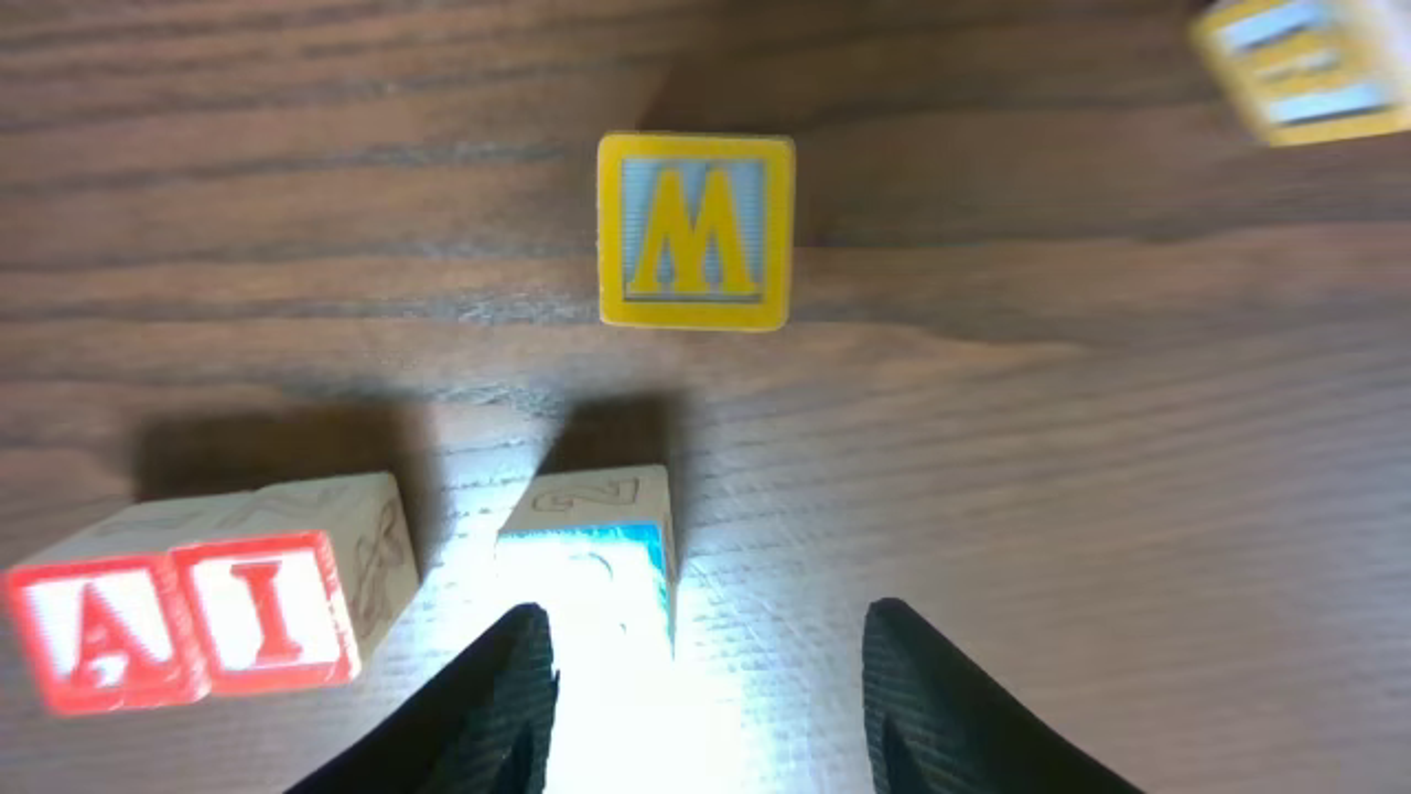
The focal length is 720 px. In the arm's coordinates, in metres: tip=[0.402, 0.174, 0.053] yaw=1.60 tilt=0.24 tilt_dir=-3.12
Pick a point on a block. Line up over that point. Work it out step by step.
Block: at (693, 188)
Spot straight below the gripper: (699, 500)
Offset right in the image ~ -0.001 m
Offset up in the image ~ 0.062 m
Image right, in the arm's axes = (cos(yaw), sin(yaw)) = (cos(1.60), sin(1.60)) = (-0.029, 1.000)
Image up, in the arm's axes = (-sin(yaw), cos(yaw)) = (-1.000, -0.029)
Move = offset right * image right + offset up * image up = -0.001 * (-0.029, 1.000) + 0.062 * (-1.000, -0.029) = (-0.062, -0.003) m
Goal = tip + move = (0.402, 0.174) + (-0.062, -0.003) = (0.340, 0.171) m
Distance to move = sqrt((-0.062)**2 + (-0.003)**2) = 0.062 m
Lined up already (within 0.02 m)? 0.062 >= 0.02, so no
